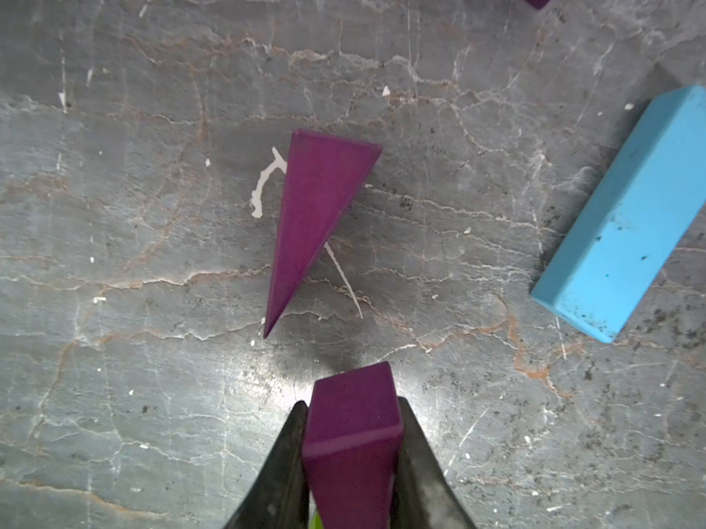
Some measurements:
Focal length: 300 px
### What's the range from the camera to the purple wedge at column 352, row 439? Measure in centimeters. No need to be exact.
approx. 7 cm

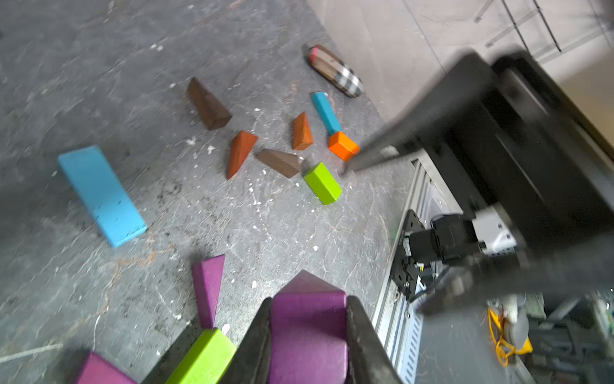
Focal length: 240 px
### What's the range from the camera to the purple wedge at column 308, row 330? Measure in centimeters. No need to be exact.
approx. 8 cm

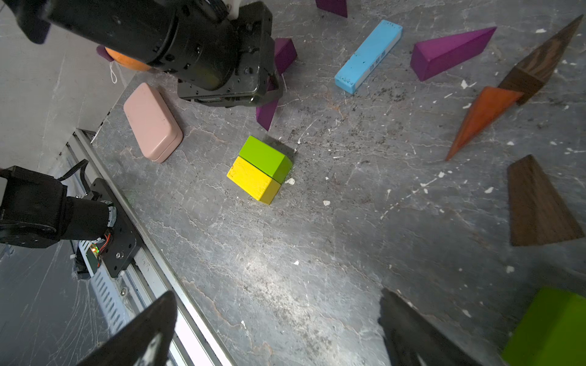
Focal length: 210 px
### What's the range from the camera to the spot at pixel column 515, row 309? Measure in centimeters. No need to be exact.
approx. 16 cm

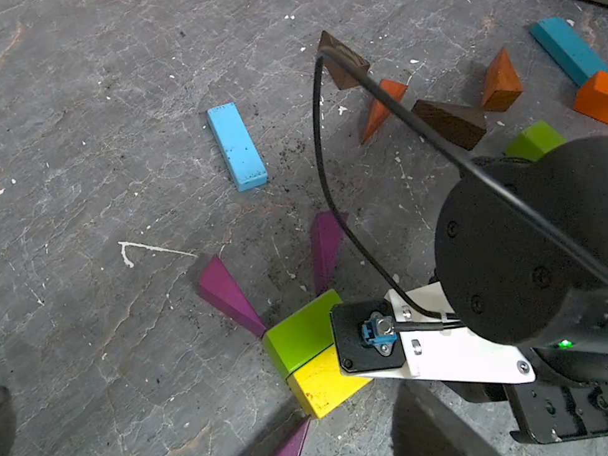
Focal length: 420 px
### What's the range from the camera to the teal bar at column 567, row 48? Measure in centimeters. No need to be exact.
approx. 51 cm

